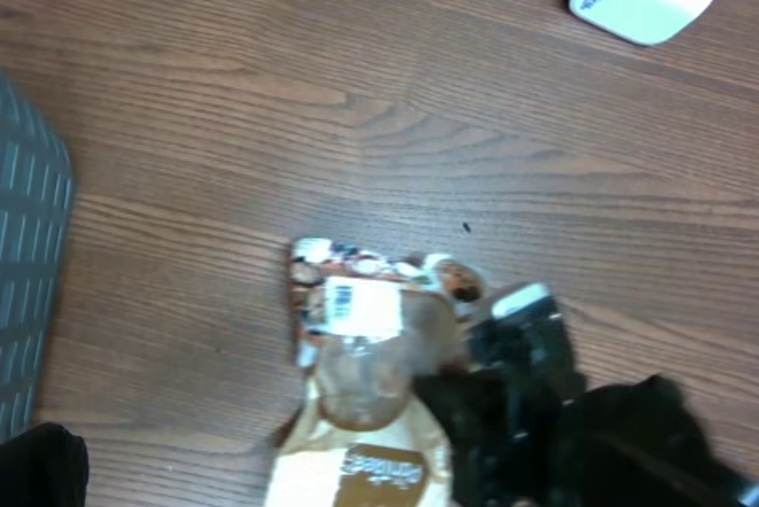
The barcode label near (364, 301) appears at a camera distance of 15.7 inches.
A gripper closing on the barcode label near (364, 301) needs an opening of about 2.3 inches.
